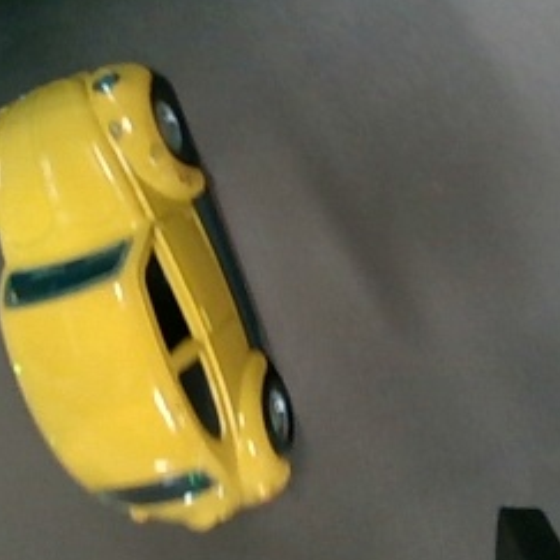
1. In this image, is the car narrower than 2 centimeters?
no
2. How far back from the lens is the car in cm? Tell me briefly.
Estimated at 17.7 centimeters.
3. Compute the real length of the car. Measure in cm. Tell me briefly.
10.0 centimeters.
